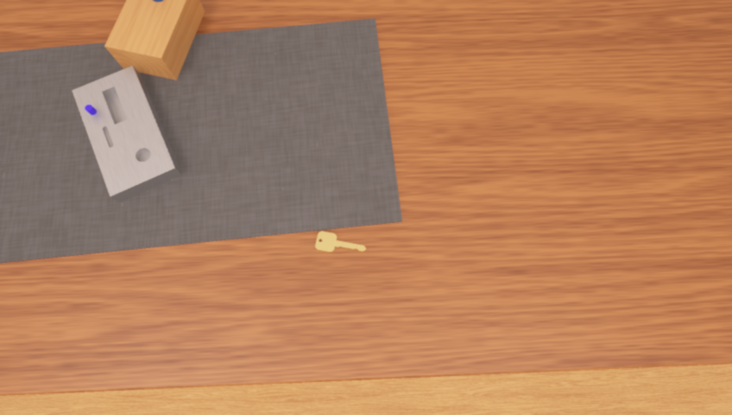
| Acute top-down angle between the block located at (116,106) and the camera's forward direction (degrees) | 26 |
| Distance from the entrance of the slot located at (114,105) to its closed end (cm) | 1.2 |
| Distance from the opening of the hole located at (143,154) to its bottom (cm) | 0.9 |
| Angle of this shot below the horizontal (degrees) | 72 |
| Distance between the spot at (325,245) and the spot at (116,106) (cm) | 30.0 |
